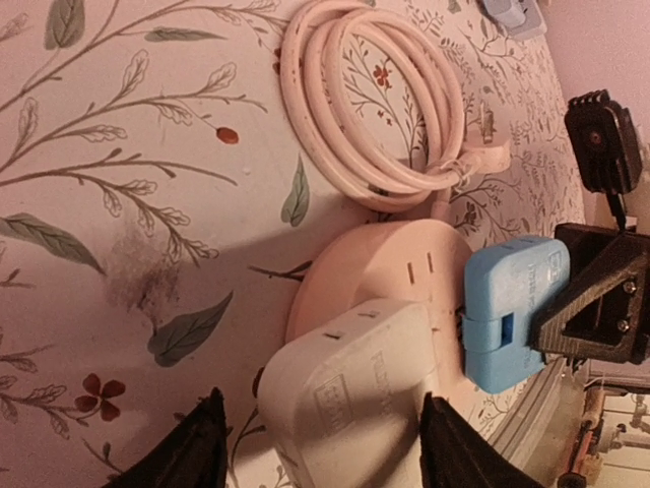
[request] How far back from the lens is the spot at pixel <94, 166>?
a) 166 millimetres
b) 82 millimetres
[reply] b
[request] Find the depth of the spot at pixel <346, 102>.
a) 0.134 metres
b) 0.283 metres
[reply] a
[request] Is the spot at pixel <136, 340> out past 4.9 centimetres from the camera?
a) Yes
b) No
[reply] a
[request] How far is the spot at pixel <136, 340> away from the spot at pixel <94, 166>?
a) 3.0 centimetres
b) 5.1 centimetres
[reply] b
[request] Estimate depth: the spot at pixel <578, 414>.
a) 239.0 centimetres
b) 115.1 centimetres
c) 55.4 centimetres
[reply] c
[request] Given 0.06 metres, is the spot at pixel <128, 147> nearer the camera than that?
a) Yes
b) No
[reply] b
